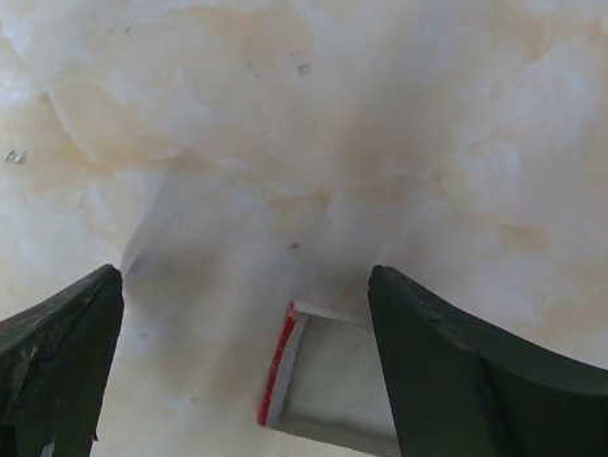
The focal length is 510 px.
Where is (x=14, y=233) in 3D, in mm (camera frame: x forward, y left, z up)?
(148, 88, -2)

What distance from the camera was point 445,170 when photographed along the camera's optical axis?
0.15m

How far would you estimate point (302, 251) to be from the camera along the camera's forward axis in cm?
15.3

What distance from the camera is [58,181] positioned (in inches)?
5.73

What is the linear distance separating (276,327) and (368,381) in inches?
1.30

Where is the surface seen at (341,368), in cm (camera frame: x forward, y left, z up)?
(16.0, -1.1, -4.3)

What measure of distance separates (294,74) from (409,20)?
3.5cm

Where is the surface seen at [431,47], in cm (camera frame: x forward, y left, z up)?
(14.4, -3.6, 5.1)

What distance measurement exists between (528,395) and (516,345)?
0.080 feet

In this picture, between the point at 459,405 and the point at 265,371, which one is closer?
the point at 459,405

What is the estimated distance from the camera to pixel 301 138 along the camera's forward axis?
5.78 inches

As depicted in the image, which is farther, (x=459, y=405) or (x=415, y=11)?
(x=415, y=11)

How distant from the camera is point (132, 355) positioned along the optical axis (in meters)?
0.16

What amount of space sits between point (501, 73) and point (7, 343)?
0.456ft

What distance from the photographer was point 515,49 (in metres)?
0.14

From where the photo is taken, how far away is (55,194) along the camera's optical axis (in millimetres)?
146

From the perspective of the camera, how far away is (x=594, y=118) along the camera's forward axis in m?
0.15

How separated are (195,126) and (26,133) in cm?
5.0

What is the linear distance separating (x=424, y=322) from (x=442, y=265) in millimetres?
52

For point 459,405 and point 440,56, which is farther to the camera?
point 440,56

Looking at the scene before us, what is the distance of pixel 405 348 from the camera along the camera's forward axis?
12.0 cm
